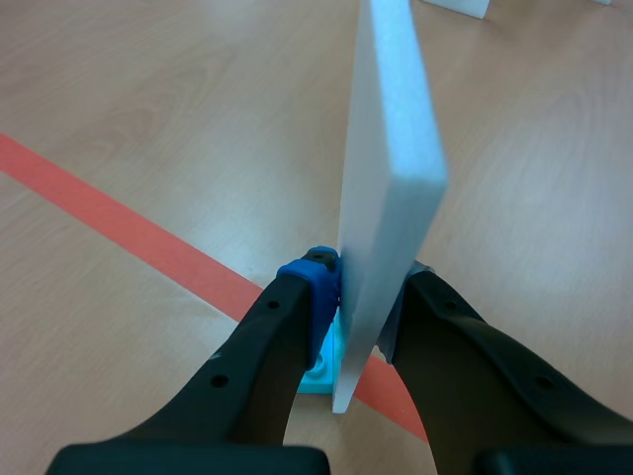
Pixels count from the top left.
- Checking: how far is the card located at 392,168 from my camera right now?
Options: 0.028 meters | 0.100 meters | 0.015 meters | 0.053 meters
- 0.053 meters
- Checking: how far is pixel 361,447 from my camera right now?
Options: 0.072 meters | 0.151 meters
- 0.151 meters
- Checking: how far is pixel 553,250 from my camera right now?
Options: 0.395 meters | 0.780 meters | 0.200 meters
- 0.200 meters
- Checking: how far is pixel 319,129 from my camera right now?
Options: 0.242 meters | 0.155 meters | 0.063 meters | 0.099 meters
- 0.242 meters
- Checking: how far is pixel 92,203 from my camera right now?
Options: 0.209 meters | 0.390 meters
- 0.209 meters
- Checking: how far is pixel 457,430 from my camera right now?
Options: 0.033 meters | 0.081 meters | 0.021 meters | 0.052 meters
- 0.081 meters
